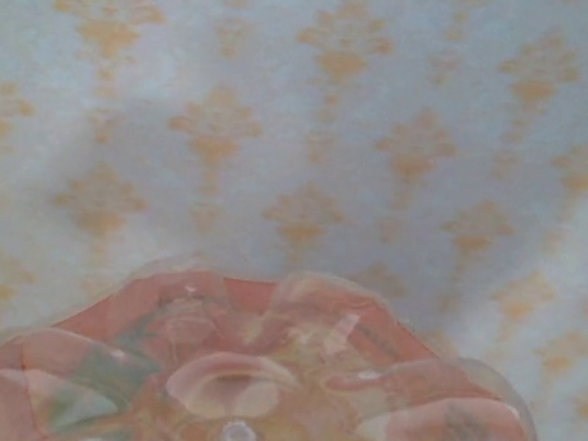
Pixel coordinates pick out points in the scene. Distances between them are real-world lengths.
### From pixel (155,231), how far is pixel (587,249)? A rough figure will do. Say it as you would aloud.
Thirty-six centimetres

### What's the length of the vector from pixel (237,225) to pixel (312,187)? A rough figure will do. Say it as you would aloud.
Six centimetres

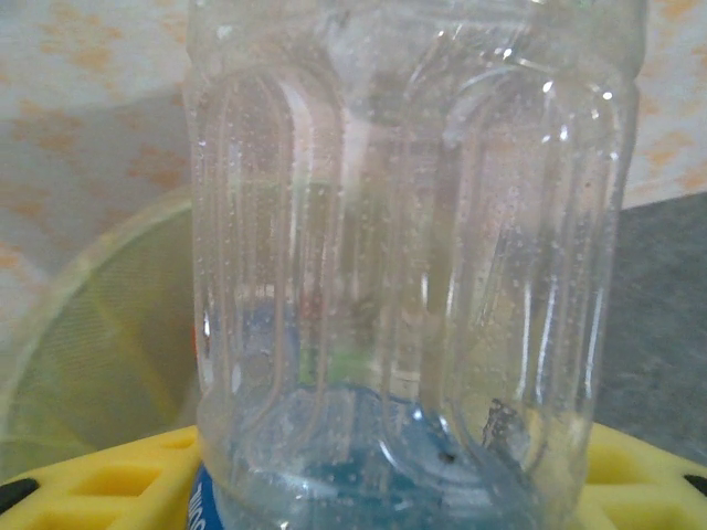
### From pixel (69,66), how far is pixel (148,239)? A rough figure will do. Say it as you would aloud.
Seventeen centimetres

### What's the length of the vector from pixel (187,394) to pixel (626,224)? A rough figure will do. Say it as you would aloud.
Fifty-eight centimetres

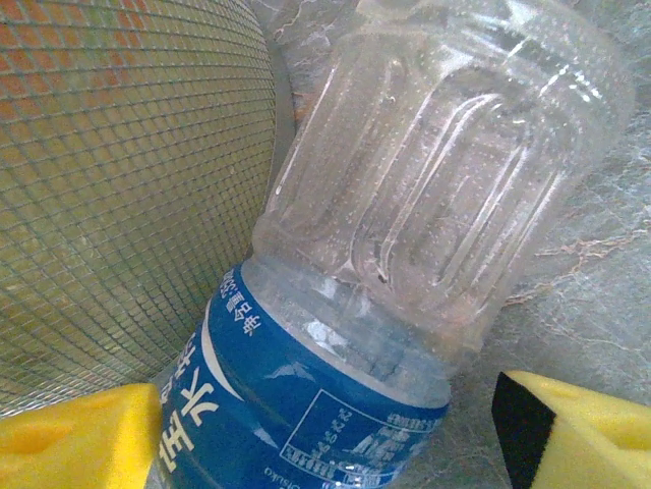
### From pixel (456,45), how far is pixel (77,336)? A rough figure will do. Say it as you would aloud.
Fourteen centimetres

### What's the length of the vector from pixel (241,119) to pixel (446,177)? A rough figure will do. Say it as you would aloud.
Seven centimetres

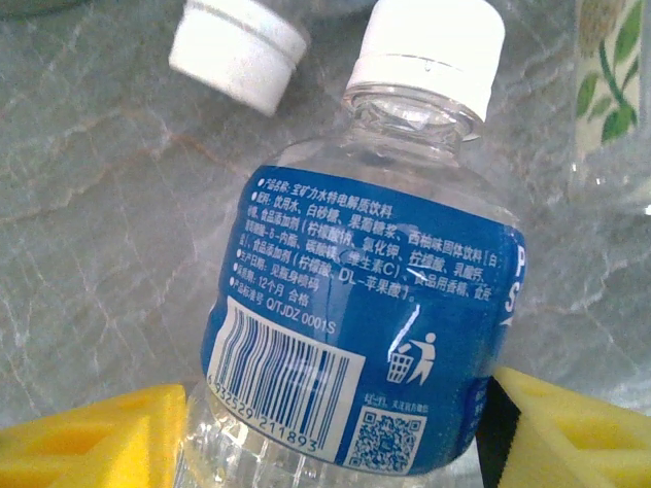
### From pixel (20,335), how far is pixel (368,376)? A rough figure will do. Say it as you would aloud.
Fifteen centimetres

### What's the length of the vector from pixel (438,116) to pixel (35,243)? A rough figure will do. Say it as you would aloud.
Fifteen centimetres

